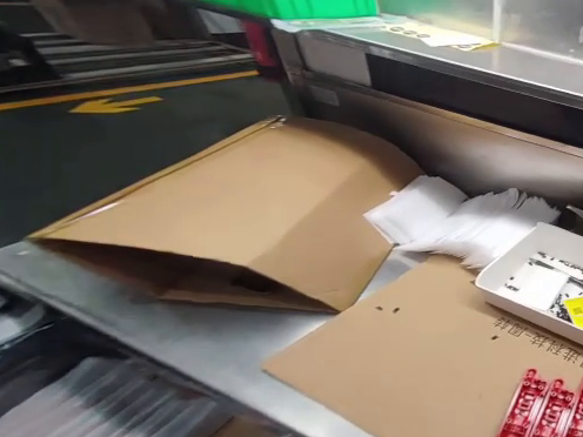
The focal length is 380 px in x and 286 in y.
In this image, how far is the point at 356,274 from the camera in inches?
26.73

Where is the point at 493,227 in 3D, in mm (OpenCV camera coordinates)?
(280, 18, 633)

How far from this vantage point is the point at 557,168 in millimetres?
609

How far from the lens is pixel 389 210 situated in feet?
2.543

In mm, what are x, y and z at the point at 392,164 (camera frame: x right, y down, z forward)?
(153, -144, 834)

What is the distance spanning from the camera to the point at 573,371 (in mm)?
432

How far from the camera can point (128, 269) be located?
810 mm

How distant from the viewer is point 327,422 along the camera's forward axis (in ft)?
1.698

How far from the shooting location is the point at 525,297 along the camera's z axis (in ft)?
1.793

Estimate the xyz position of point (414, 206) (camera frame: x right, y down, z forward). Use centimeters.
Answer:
(18.3, -3.1, 78.1)

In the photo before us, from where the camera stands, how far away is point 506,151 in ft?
2.240

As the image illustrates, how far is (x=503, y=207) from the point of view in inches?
27.05
